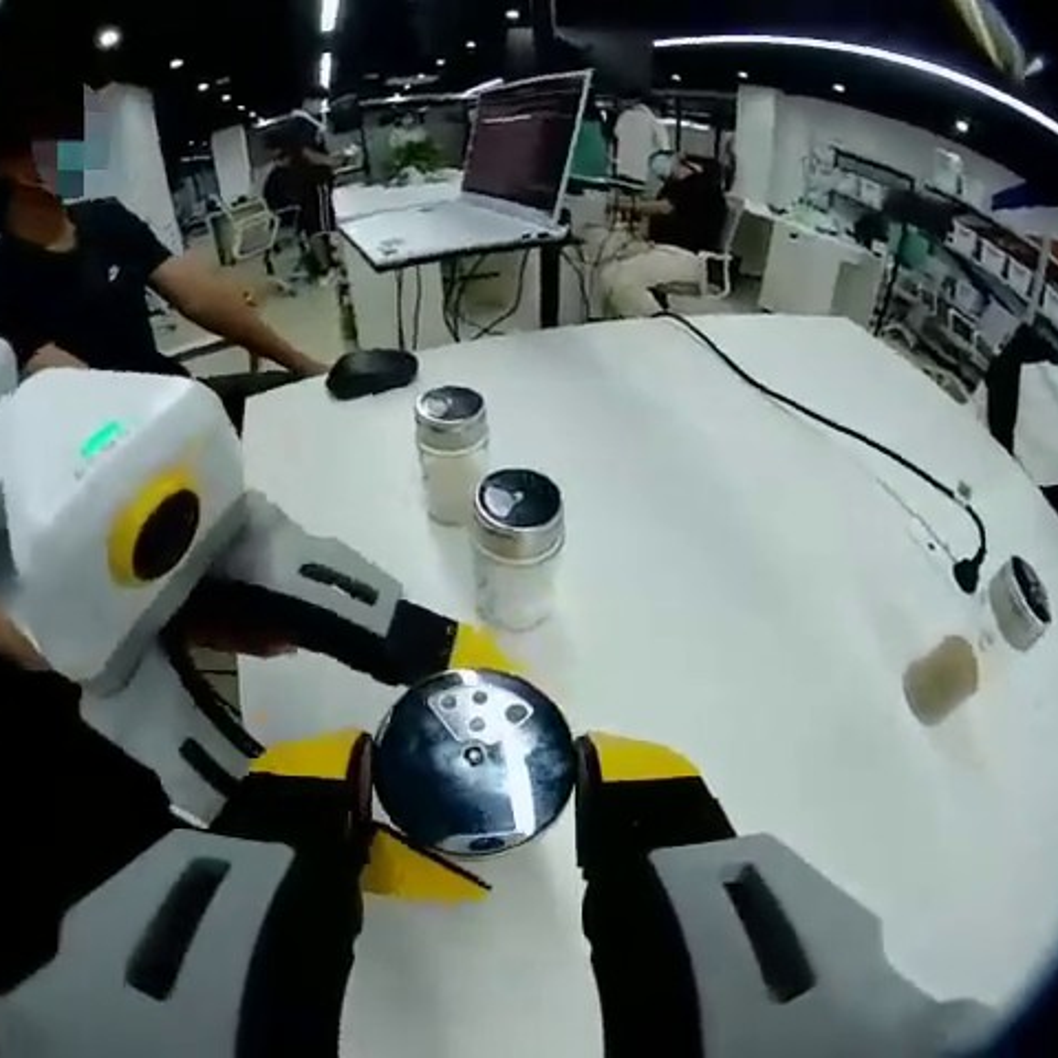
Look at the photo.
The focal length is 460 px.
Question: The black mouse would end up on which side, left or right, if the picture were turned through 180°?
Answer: Right.

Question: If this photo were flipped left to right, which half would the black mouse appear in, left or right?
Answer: Right.

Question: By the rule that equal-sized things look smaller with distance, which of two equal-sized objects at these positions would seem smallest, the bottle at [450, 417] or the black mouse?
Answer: The black mouse.

